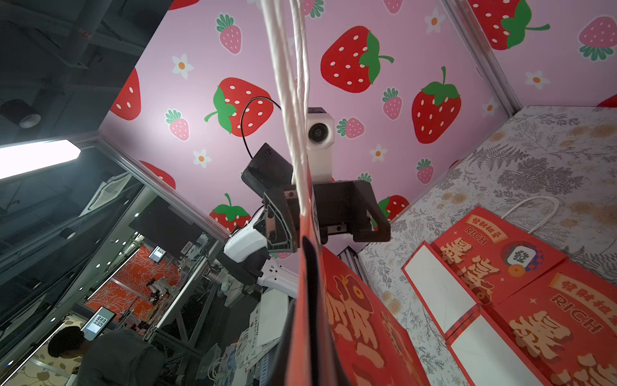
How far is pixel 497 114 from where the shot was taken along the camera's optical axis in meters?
0.744

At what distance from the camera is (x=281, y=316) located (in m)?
0.872

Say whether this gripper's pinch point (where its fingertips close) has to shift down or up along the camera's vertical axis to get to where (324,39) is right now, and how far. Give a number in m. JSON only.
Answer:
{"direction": "up", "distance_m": 0.467}

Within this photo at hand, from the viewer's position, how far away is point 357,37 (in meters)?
0.647

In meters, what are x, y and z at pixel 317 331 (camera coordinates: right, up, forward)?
(0.004, -0.041, 0.067)

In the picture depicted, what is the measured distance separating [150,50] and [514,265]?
1.039 meters

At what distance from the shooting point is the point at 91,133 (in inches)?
26.23

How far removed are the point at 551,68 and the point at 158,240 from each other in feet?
4.388

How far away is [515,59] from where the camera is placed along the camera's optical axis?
612mm

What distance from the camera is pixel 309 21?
0.629 meters

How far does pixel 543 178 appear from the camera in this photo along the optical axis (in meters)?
0.511

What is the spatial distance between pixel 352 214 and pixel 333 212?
0.076ft

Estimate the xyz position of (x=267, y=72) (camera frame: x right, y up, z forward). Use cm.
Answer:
(-11.5, 33.7, 66.8)

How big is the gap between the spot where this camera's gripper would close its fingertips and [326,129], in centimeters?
17.9

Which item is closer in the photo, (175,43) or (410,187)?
(175,43)

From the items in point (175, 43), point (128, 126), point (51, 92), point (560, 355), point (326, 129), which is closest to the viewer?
point (326, 129)

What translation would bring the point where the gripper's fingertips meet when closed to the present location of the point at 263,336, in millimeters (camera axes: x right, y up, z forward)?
(-164, -489, 756)

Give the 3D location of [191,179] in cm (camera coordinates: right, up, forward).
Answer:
(-40.4, 3.3, 77.0)

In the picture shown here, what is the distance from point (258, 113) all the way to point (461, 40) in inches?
26.18

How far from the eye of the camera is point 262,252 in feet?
1.820

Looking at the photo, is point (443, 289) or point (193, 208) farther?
point (193, 208)

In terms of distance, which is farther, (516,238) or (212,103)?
(212,103)

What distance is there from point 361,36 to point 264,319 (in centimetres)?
102.5

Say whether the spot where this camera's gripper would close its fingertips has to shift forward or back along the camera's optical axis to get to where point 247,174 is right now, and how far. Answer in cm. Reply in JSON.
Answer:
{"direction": "forward", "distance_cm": 24.0}

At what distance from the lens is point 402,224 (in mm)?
758

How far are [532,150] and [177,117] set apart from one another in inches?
40.64

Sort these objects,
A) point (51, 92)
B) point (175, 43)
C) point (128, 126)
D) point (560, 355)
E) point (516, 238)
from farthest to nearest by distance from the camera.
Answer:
point (51, 92) > point (128, 126) > point (175, 43) > point (516, 238) > point (560, 355)
